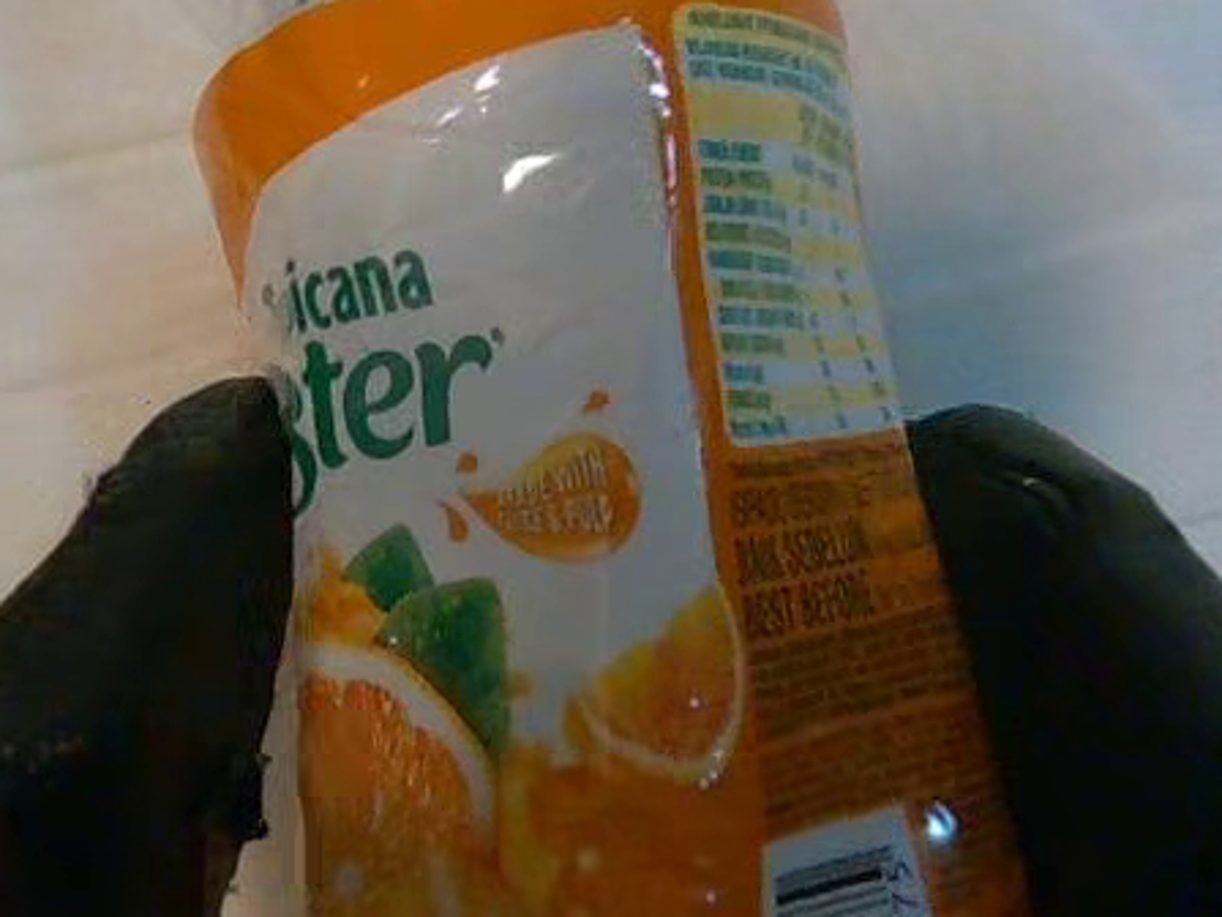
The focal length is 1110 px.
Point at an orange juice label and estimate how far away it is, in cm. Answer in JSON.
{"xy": [642, 735], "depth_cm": 7.1}
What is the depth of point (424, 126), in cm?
8.0
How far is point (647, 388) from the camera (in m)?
0.076
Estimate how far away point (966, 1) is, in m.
0.127
